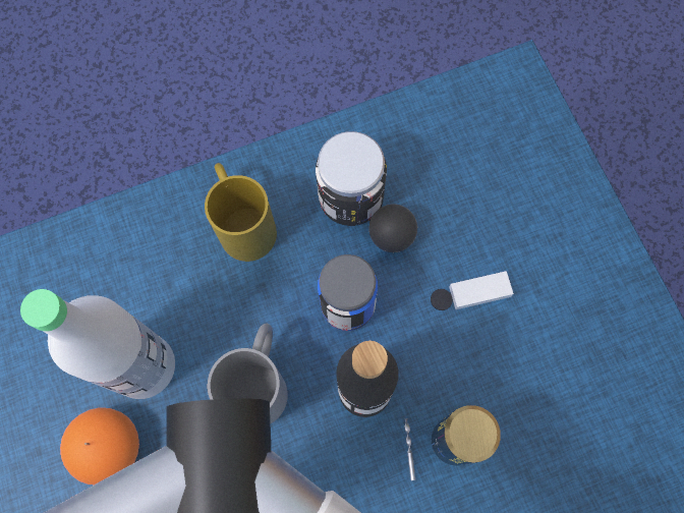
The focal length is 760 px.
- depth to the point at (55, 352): 67 cm
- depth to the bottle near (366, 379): 66 cm
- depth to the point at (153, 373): 80 cm
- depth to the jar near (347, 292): 79 cm
